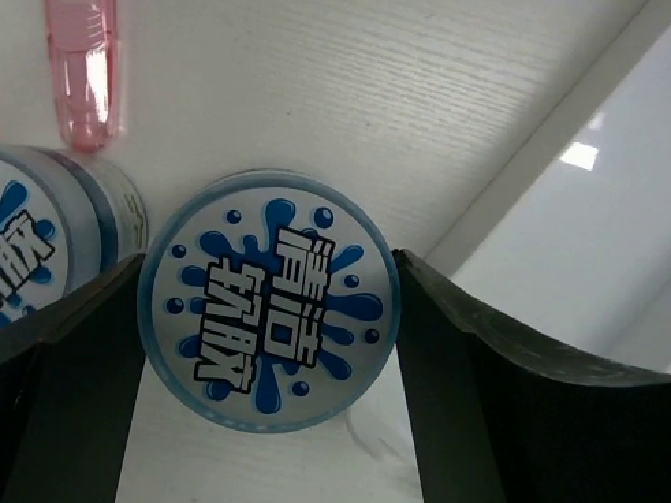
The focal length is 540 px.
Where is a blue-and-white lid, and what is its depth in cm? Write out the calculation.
Pixel: (269, 286)
Edges: (177, 396), (361, 211)
Size in pixels = sqrt((361 - 177)^2 + (396 - 211)^2) = 261 px
Real size: about 6.3 cm
Distance = focal length * real size / size in pixels = 540 * 6.3 / 261 = 13.0 cm
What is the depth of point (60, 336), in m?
0.09
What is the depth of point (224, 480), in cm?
21.7
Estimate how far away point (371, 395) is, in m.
0.21
